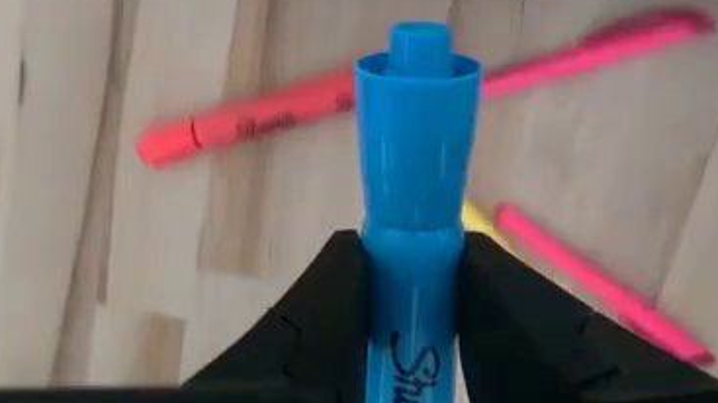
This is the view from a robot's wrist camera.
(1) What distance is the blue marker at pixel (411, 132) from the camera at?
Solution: 3.3 inches
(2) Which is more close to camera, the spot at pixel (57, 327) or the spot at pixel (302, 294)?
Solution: the spot at pixel (302, 294)
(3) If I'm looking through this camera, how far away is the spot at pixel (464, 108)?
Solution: 3.3 inches
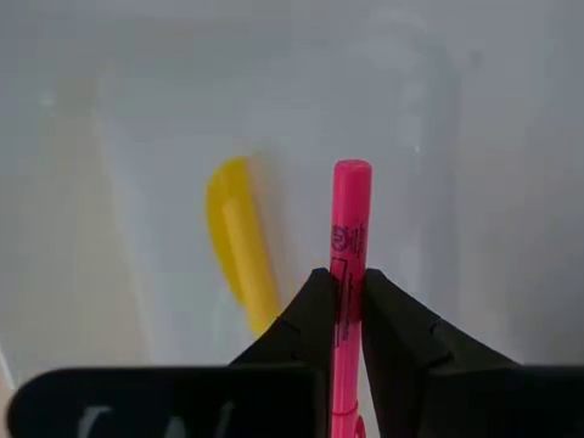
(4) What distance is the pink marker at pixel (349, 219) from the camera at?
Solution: 3.6 inches
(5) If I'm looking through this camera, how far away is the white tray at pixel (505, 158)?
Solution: 4.7 inches
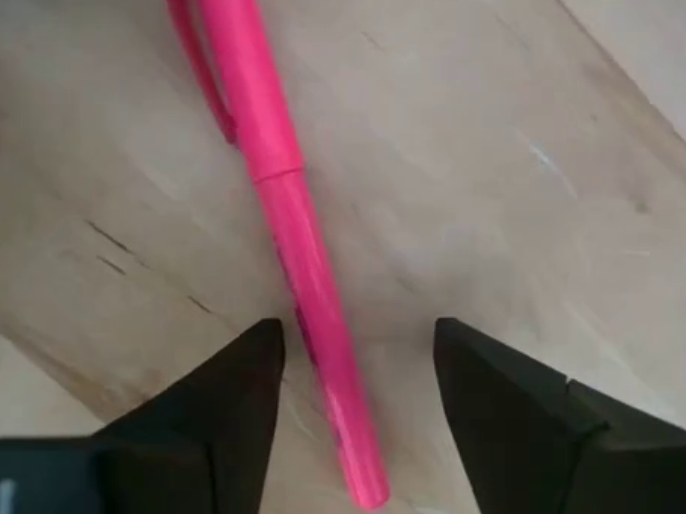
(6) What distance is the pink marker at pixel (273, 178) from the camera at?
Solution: 3.7 inches
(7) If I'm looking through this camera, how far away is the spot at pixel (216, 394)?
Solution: 2.7 inches
